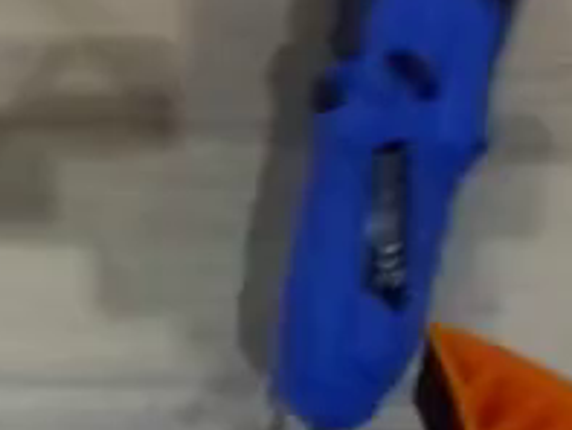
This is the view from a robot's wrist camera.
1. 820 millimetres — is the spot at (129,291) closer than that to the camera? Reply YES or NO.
YES
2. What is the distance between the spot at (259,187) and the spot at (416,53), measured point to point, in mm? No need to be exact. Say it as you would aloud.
seventy-one millimetres
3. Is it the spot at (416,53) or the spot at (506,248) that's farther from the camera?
the spot at (506,248)
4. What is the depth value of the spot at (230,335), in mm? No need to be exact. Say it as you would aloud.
three hundred sixty-two millimetres
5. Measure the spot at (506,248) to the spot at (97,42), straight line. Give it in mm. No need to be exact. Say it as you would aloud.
one hundred fifty-three millimetres
